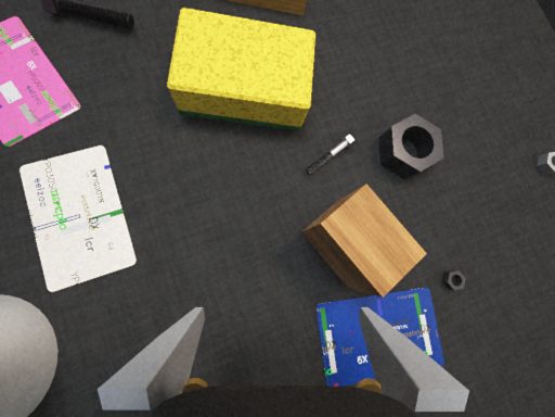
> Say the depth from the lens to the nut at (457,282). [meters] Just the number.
0.205
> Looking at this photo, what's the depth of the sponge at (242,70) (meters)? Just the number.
0.179
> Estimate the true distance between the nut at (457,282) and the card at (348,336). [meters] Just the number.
0.091
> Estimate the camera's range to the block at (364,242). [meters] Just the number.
0.152
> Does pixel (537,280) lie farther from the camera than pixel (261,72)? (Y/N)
Y
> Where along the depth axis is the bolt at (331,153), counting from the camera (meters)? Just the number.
0.207
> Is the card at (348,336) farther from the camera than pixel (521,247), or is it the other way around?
pixel (521,247)
